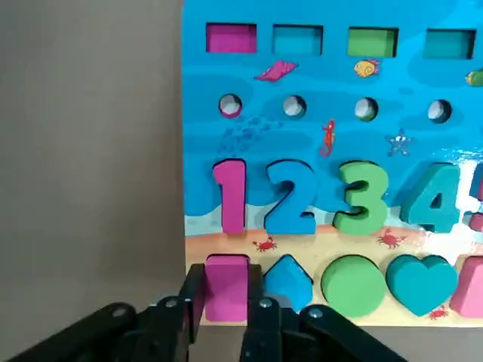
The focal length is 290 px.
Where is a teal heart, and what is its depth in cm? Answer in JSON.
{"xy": [421, 284], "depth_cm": 15.8}
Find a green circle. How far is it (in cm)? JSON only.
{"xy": [352, 283], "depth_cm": 15.8}
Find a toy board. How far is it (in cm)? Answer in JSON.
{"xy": [333, 128], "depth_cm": 14.8}
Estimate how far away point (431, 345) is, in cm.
17.7
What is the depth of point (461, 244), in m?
0.161
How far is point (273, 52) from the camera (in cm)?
14.3
